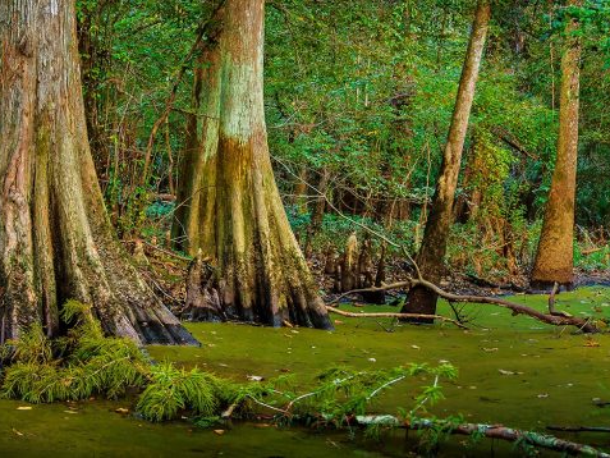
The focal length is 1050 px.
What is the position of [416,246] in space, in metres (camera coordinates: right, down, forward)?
(2.01, 0.31, 19.09)

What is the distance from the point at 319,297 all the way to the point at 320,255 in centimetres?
731

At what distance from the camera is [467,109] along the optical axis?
12233mm

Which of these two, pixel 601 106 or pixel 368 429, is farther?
pixel 601 106

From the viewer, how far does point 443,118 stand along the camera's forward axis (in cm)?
1993

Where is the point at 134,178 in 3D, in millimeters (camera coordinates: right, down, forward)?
(-2049, -609, 12547)

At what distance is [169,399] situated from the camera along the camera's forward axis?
239 inches

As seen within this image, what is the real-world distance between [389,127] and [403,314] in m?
9.67

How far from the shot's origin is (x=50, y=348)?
24.3 feet

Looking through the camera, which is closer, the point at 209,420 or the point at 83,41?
the point at 209,420

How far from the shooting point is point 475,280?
16952mm

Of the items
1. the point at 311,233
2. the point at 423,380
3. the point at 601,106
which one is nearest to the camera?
the point at 423,380

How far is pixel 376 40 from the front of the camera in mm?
14732

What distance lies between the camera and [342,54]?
52.1 ft

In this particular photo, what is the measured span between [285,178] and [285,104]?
18.8 feet

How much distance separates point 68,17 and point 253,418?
179 inches

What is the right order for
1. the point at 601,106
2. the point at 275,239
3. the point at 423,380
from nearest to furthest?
the point at 423,380
the point at 275,239
the point at 601,106

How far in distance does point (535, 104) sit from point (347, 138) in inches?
234

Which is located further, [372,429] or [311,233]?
[311,233]

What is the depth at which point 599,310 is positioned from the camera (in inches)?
541

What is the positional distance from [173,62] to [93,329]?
7.92m

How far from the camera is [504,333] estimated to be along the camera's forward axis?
11.3 m

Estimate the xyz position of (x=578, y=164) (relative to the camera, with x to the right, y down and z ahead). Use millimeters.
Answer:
(8039, -1901, 31296)
